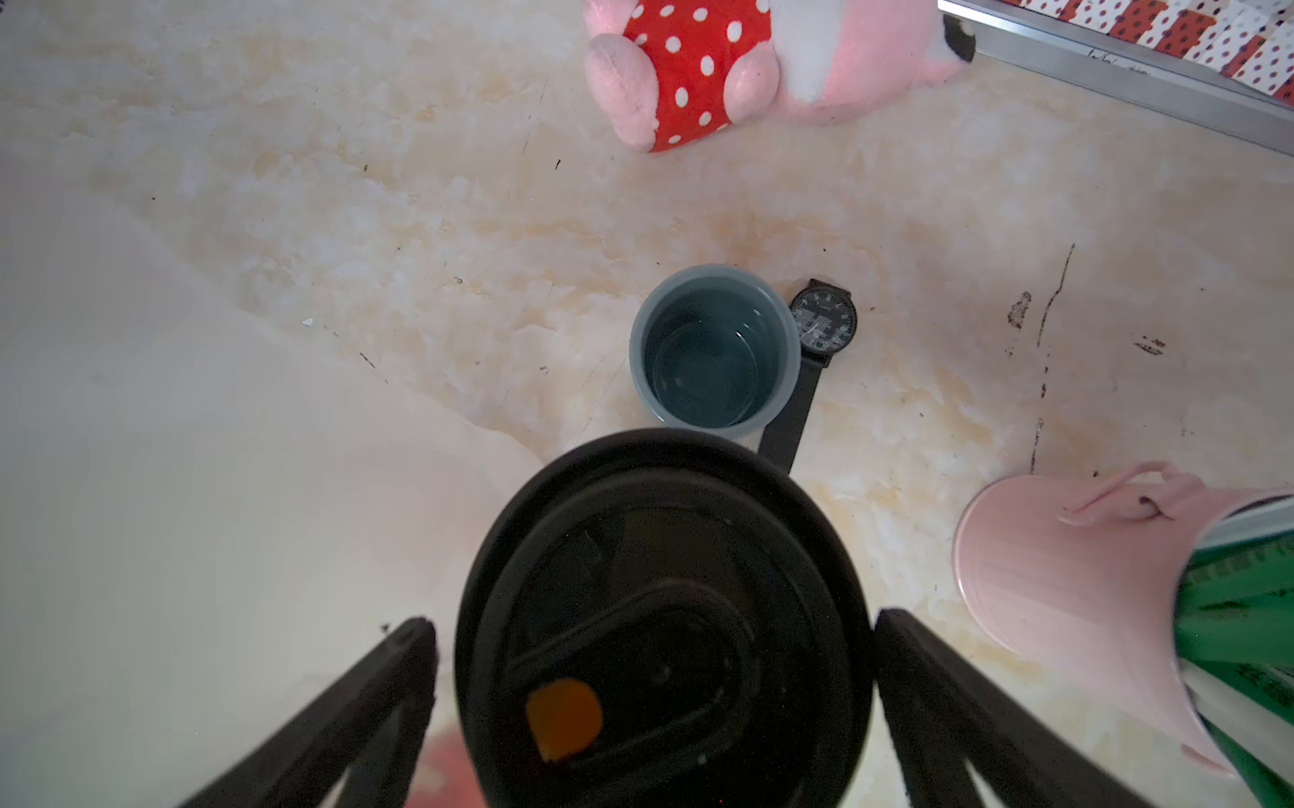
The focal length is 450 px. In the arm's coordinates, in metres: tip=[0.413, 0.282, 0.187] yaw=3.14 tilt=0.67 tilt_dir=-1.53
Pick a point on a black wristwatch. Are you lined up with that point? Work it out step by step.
Black wristwatch: pixel (824, 326)
Spot straight below the gripper: (664, 557)
Offset right in the image ≈ 0.095 m
Offset up in the image ≈ 0.124 m
Image right, in the arm's axes = (cos(yaw), sin(yaw)) = (cos(3.14), sin(3.14)) = (-1.000, 0.002)
Image up, in the arm's axes = (-sin(yaw), cos(yaw)) = (-0.002, -1.000)
Move = offset right * image right + offset up * image up = 0.095 * (-1.000, 0.002) + 0.124 * (-0.002, -1.000) = (-0.095, -0.124) m
Goal = tip + move = (0.413, 0.282) + (-0.095, -0.124) = (0.318, 0.158) m
Length of the move = sqrt((-0.095)^2 + (-0.124)^2) = 0.156 m
Lined up (within 0.02 m)? 0.156 >= 0.02, so no
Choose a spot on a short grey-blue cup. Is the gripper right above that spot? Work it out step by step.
Short grey-blue cup: pixel (714, 350)
Spot straight below the gripper: (664, 557)
Offset right in the image ≈ 0.029 m
Offset up in the image ≈ 0.110 m
Image right, in the arm's axes = (cos(yaw), sin(yaw)) = (cos(3.14), sin(3.14)) = (-1.000, 0.002)
Image up, in the arm's axes = (-sin(yaw), cos(yaw)) = (-0.002, -1.000)
Move = offset right * image right + offset up * image up = 0.029 * (-1.000, 0.002) + 0.110 * (-0.002, -1.000) = (-0.029, -0.110) m
Goal = tip + move = (0.413, 0.282) + (-0.029, -0.110) = (0.384, 0.172) m
Length of the move = sqrt((-0.029)^2 + (-0.110)^2) = 0.114 m
Lined up (within 0.02 m)? 0.114 >= 0.02, so no
